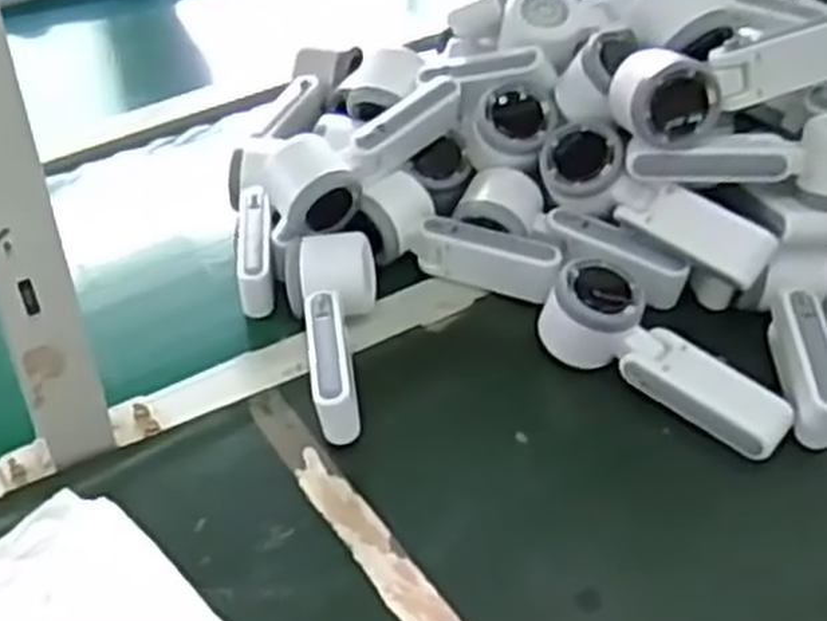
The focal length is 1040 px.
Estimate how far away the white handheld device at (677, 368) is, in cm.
65.4
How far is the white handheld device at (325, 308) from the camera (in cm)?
68.3
